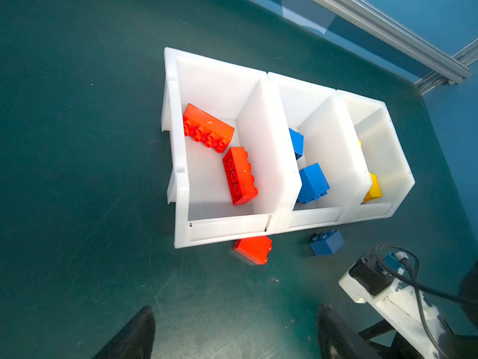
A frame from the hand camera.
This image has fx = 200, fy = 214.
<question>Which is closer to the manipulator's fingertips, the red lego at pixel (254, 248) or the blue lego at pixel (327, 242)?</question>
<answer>The red lego</answer>
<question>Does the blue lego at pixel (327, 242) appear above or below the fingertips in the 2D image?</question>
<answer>Above</answer>
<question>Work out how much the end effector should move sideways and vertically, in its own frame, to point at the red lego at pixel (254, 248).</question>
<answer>Right by 25 mm; down by 77 mm</answer>
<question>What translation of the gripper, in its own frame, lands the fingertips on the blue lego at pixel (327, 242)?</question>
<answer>Right by 126 mm; down by 89 mm; forward by 150 mm</answer>
